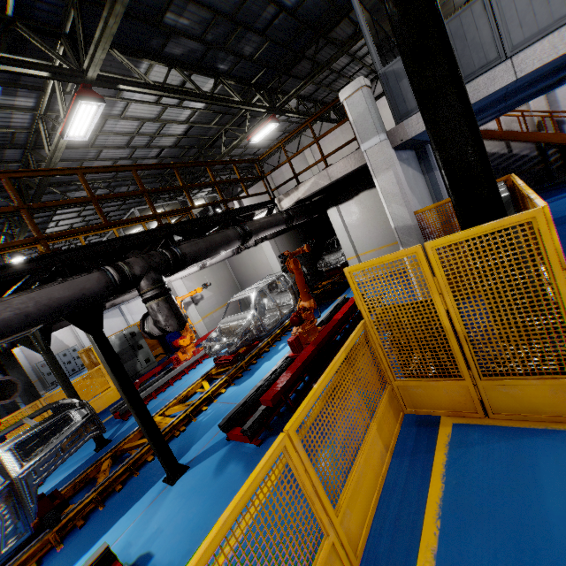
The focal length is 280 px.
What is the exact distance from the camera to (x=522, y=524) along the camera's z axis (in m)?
2.32

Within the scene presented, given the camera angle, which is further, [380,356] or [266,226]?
[266,226]

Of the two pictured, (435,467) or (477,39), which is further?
(477,39)

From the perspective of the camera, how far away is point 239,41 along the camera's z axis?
29.5 ft

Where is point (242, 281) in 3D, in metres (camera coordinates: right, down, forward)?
(-2.32, -0.08, 16.30)

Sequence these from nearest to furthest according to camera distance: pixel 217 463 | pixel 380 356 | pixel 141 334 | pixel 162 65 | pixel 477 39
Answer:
1. pixel 380 356
2. pixel 217 463
3. pixel 477 39
4. pixel 162 65
5. pixel 141 334

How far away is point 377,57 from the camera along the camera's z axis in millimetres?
6164

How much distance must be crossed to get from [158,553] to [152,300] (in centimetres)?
343

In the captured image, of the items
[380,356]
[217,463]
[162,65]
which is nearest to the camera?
[380,356]

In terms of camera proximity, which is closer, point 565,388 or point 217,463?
point 565,388

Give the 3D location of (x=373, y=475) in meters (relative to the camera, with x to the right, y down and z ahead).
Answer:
(0.99, 2.11, 3.10)

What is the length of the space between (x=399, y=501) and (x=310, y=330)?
4.20 meters

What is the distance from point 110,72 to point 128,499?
34.0 ft

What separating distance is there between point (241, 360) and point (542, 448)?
657 cm

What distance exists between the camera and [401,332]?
142 inches

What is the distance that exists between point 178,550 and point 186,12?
10951 mm

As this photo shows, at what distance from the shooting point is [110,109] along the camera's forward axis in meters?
9.37

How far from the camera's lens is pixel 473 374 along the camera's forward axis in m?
3.27

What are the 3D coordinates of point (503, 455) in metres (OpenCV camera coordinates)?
(2.26, 1.76, 2.90)

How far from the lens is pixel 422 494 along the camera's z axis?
2.88m

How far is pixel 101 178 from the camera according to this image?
13555mm

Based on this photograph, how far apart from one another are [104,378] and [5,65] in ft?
31.7

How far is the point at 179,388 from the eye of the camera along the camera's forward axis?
9.05 m
